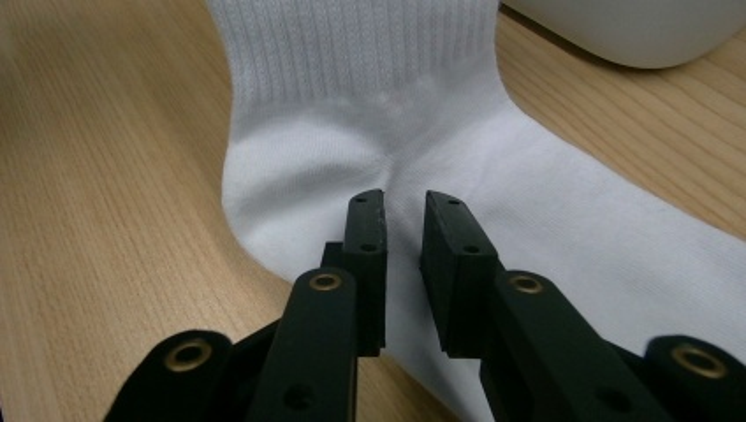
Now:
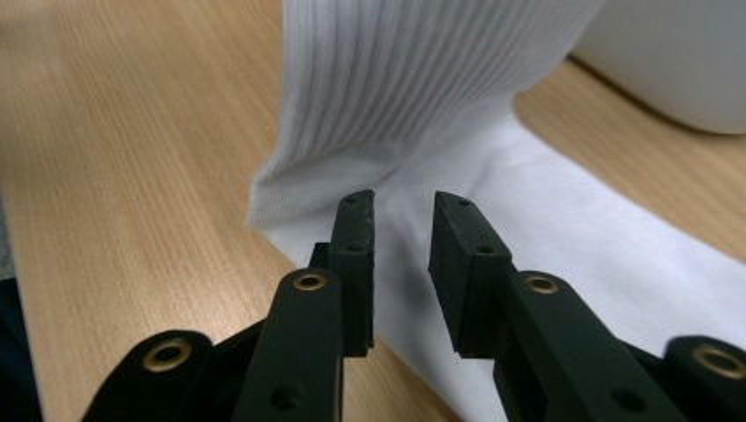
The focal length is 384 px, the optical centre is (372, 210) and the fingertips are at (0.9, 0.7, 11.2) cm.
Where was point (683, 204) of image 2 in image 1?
[613, 136]
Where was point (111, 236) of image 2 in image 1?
[74, 229]
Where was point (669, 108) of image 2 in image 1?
[596, 48]
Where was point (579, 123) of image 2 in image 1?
[515, 69]
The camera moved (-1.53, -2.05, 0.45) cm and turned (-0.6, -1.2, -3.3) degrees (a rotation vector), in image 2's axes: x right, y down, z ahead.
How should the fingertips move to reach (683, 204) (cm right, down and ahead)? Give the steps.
In image 1: (613, 136)
Lens distortion: small
With the camera's turn undone = (613, 136) rotated by (0.6, 1.2, 3.3) degrees = (629, 145)
Disparity in y = 145 - 204 = -59 px
Pixels from centre = 145 - 210 = -65 px
Depth = (focal length × move down - pixels from centre × move ahead) / disparity = (384 × (-2.05) - (-65) × 0.45) / (-59) = (-787.2 - (-29.25)) / (-59) = -757.95 / (-59) = 12.8 cm
Right of the camera = (x - centre x) × depth / focal length = (683 - 372) × 12.8 / 384 = 10.4 cm
Down from the camera = (y - centre y) × depth / focal length = (204 - 210) × 12.8 / 384 = -0.2 cm
Offset = (right, down, depth) - fingertips = (10.4, -0.2, 12.8) - (0.9, 0.7, 11.2) = (9.5, -0.9, 1.6) cm
If I closed now, would that point be between the fingertips? no
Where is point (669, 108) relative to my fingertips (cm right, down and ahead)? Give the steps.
In image 1: (596, 48)
Lens distortion: small
With the camera's turn undone = (596, 48) rotated by (0.6, 1.2, 3.3) degrees = (617, 55)
Disparity in y = 55 - 108 = -53 px
Pixels from centre = 55 - 210 = -155 px
Depth = (focal length × move down - pixels from centre × move ahead) / disparity = (384 × (-2.05) - (-155) × 0.45) / (-53) = (-787.2 - (-69.75)) / (-53) = -717.45 / (-53) = 13.5 cm
Right of the camera ≈ 10.6 cm
Down from the camera ≈ -3.7 cm
Offset = (right, down, depth) - fingertips = (10.6, -3.7, 13.5) - (0.9, 0.7, 11.2) = (9.7, -4.4, 2.3) cm
If I closed now, would that point be between the fingertips? no
